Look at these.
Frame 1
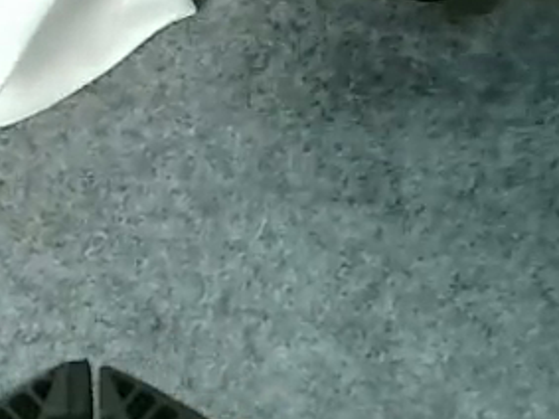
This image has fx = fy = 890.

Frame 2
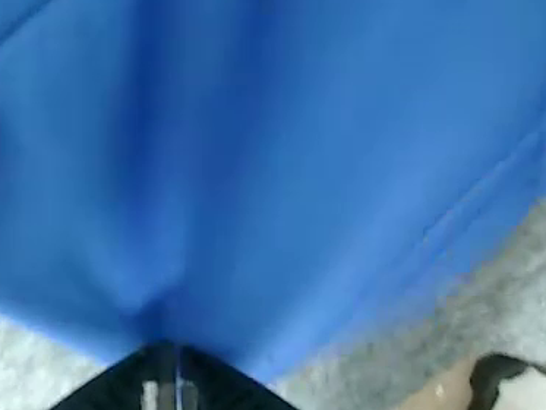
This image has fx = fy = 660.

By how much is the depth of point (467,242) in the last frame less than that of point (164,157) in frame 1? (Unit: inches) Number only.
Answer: 2.2
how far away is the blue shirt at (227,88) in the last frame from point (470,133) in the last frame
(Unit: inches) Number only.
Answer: 1.9
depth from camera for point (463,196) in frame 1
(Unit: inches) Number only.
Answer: 8.2
